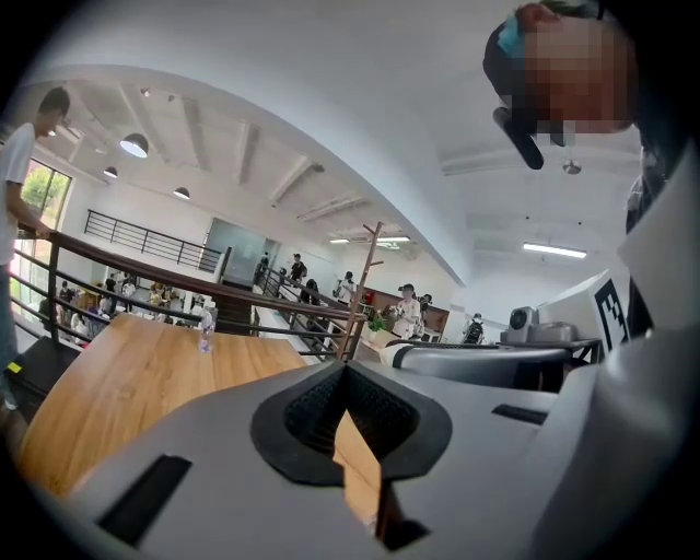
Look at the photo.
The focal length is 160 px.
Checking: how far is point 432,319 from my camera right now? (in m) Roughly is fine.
around 4.1 metres
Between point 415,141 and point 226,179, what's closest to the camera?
point 415,141
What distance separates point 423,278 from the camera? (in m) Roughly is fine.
around 4.6 metres
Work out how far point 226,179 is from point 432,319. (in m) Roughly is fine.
around 7.8 metres
